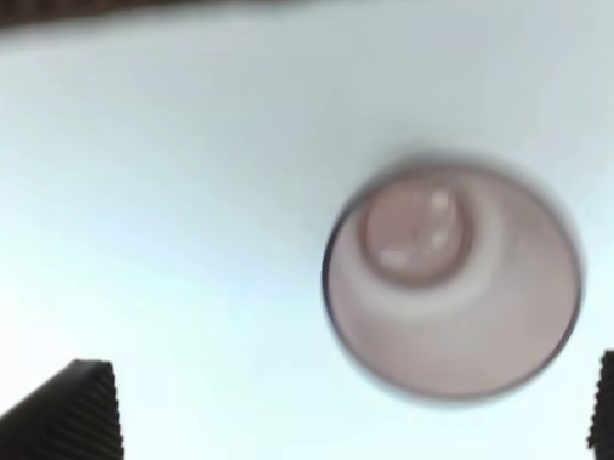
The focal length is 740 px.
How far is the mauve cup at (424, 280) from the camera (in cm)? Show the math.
Actual size ≈ 9.9 cm
Endpoints: (323, 275), (582, 288)
Size in pixels = √((582 − 323)² + (288 − 275)²) = 259 px
Depth = focal length × actual size ÷ size in pixels = 740 × 9.9 ÷ 259 = 28.3 cm
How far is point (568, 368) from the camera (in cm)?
28.3
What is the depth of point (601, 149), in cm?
28.3
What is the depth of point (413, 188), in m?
0.284
